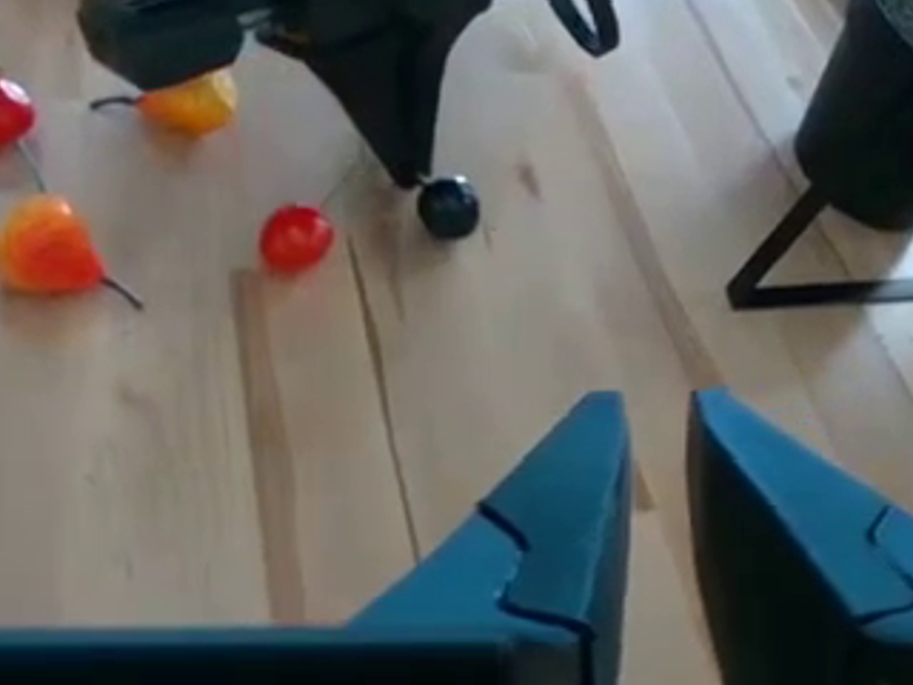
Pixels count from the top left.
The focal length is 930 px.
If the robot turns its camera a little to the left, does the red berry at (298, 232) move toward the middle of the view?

yes

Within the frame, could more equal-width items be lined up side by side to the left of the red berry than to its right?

no

